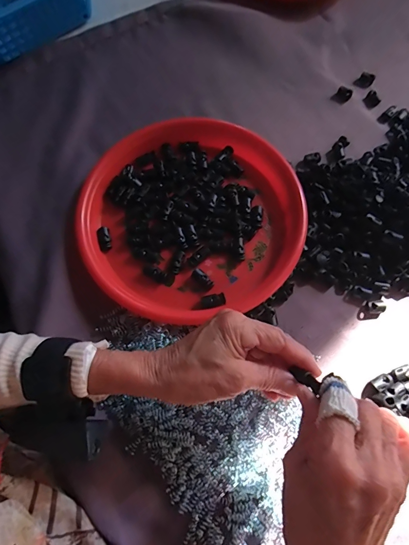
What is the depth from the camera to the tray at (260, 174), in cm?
39.8
